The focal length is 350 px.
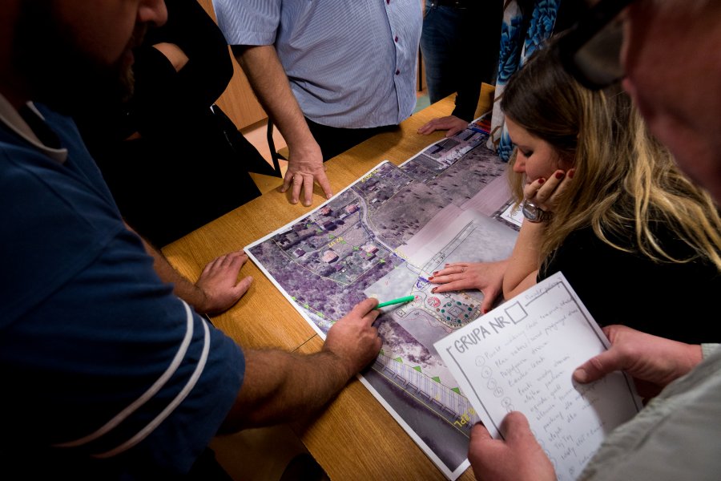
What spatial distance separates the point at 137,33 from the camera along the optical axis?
460mm

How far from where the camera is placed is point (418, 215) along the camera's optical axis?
90 centimetres

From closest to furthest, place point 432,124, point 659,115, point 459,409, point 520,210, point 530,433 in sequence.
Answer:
point 659,115 → point 530,433 → point 459,409 → point 520,210 → point 432,124

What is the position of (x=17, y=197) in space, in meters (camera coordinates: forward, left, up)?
(0.31, 0.31, 0.04)

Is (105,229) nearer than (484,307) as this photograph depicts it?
Yes

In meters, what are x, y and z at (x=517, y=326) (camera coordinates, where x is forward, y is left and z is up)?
(0.53, -0.23, -0.13)

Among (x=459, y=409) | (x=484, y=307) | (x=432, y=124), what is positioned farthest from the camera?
(x=432, y=124)

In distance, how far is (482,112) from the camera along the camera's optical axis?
1.27 m

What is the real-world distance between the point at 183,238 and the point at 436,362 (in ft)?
2.28

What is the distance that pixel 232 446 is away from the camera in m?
0.98

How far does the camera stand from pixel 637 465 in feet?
1.05

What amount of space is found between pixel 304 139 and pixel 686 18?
0.98 meters

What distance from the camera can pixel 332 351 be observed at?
0.62m

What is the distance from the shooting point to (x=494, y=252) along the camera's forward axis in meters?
0.80

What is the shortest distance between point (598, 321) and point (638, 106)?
450mm

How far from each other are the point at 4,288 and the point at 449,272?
0.66 metres

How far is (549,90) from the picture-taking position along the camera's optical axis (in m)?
0.63

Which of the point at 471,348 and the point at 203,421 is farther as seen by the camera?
the point at 471,348

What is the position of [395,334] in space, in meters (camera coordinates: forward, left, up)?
(0.67, -0.07, -0.18)

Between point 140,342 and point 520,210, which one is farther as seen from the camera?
point 520,210

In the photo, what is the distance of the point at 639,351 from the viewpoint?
50cm

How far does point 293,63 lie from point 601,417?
1131 mm

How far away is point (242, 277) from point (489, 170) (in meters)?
0.73
